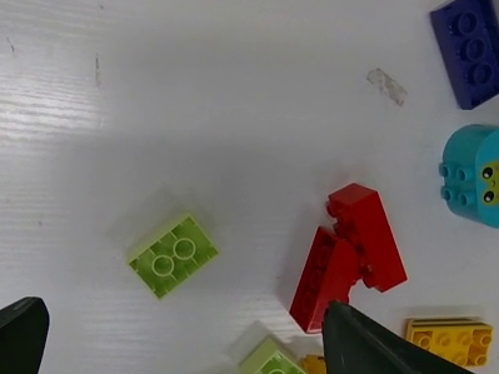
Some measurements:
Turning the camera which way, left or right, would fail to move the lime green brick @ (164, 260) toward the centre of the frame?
right
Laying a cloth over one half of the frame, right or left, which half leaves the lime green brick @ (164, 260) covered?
left
